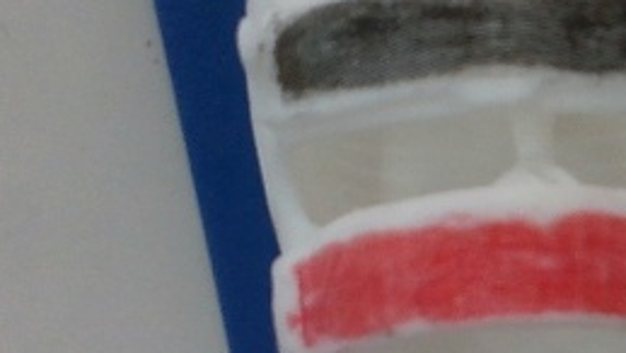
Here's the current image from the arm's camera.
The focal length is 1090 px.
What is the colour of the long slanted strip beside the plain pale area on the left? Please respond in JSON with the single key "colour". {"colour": "blue"}
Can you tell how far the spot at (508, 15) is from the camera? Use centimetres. 9.2 cm
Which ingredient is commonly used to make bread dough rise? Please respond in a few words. Yeast.
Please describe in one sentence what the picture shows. The picture shows a blurry close-up of a white-edged object or design with a dark grey band above a red one, beside a slanted blue strip and a plain pale grey area.
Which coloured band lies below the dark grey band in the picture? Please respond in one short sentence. A red band lies below the dark grey band.
